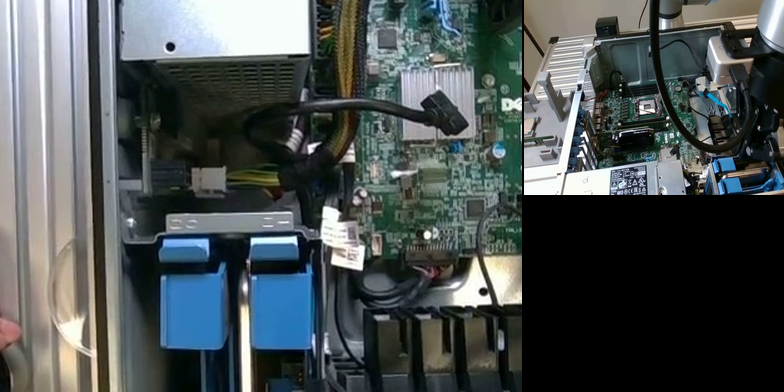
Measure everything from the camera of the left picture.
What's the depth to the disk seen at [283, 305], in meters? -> 0.171 m
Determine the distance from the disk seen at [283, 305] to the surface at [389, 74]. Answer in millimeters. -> 193 mm
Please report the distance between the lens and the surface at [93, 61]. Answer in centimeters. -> 16.0 cm
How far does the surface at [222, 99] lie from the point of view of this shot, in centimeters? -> 22.1 cm
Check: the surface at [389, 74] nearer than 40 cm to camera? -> yes
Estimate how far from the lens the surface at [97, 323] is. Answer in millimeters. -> 159 mm
